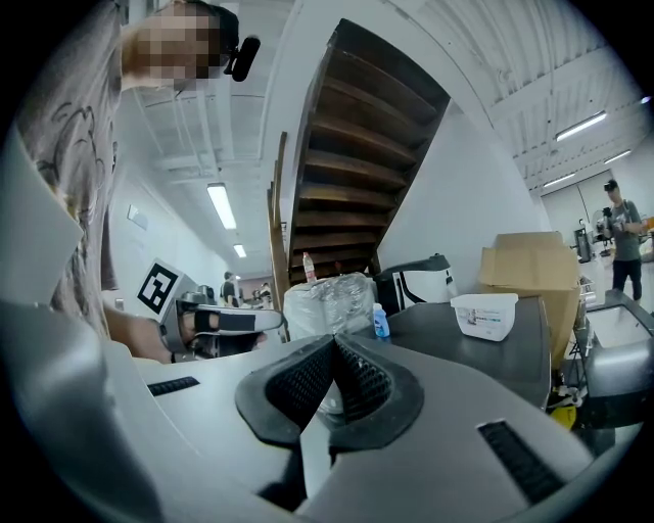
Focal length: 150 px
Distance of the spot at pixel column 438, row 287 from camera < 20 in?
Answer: no
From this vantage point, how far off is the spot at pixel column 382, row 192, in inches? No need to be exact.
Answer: approximately 63 in
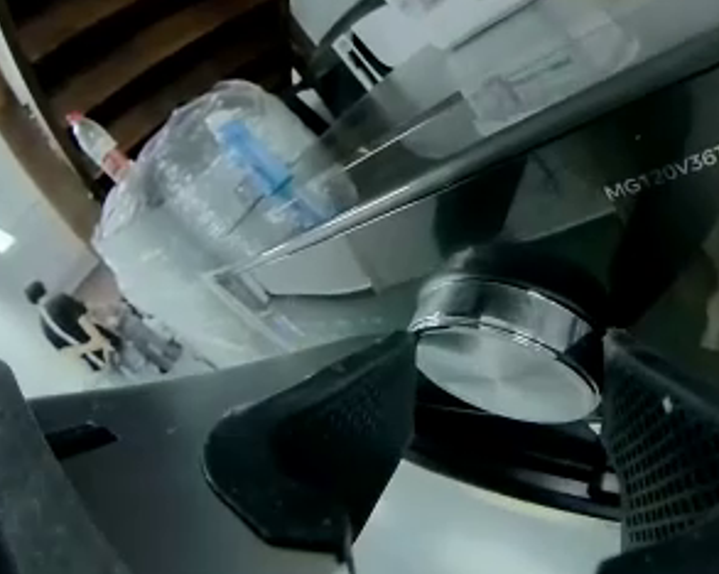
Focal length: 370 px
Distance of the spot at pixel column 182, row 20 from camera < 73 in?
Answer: yes
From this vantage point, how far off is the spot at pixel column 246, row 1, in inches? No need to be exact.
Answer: approximately 56 in
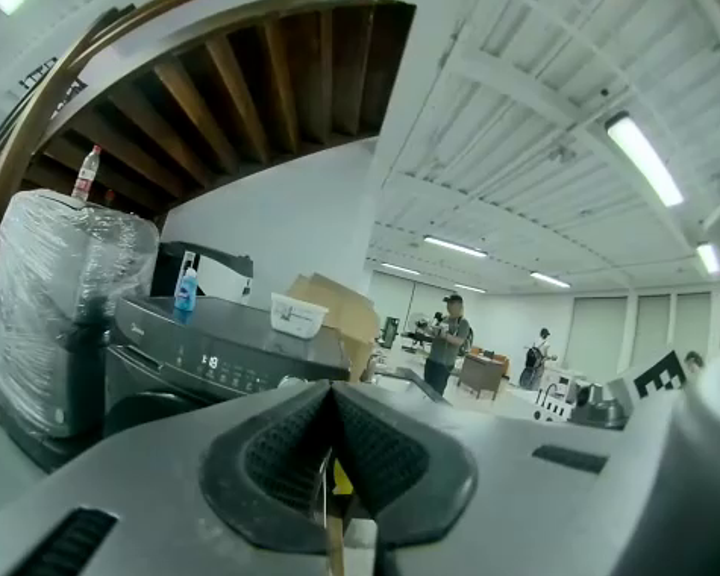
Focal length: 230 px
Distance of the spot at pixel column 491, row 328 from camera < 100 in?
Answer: no
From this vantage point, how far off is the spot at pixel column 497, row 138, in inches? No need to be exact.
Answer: approximately 64 in
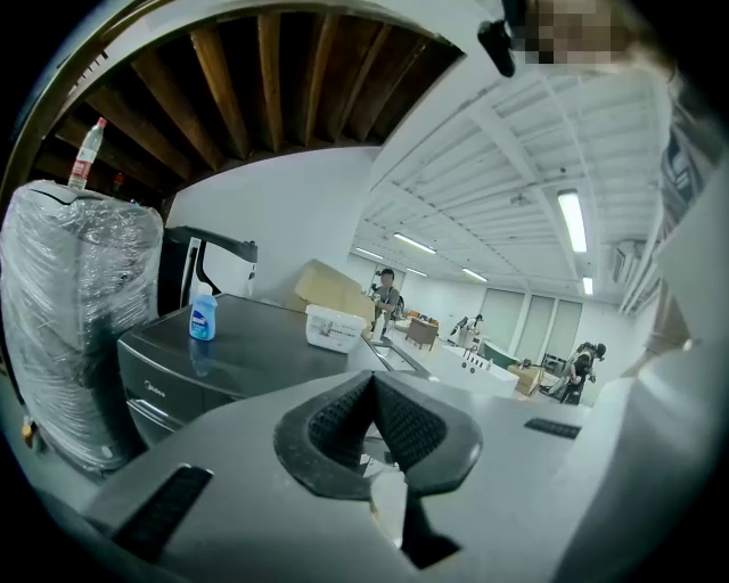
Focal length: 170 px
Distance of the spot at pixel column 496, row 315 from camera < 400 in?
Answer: yes
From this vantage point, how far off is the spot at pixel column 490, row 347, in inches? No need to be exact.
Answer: approximately 157 in
